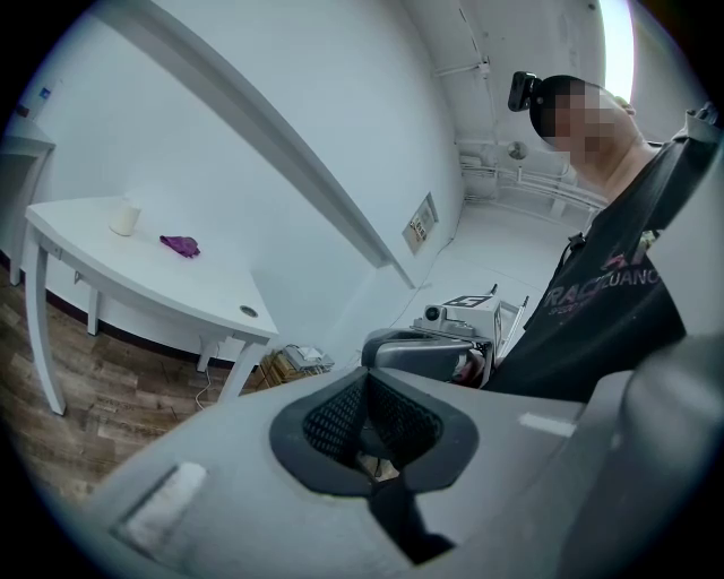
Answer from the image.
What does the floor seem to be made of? The floor seems to be made of wood or wood-look planks.
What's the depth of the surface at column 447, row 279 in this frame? 192.6 centimetres
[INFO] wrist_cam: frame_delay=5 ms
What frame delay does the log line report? 5 ms
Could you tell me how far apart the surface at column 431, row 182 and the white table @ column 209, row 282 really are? 180.8 centimetres
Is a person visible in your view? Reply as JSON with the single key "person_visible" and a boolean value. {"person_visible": true}
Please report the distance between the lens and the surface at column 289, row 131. 62.3 centimetres
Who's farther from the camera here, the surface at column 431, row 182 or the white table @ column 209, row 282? the surface at column 431, row 182
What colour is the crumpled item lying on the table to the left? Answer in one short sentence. The crumpled item is purple.
